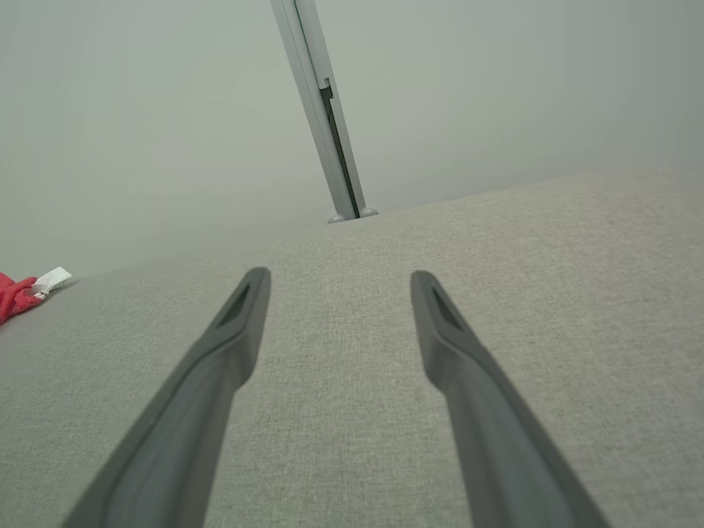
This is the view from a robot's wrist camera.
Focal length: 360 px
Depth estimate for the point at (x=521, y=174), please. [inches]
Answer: Around 26.8 inches.
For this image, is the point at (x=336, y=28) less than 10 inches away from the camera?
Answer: No.
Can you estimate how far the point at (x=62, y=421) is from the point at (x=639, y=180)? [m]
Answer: Around 0.565 meters.
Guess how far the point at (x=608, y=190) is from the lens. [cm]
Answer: Around 36.0 centimeters.
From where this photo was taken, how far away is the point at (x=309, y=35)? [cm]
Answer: Around 58.7 centimeters.
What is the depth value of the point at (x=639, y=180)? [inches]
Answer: Around 14.3 inches.
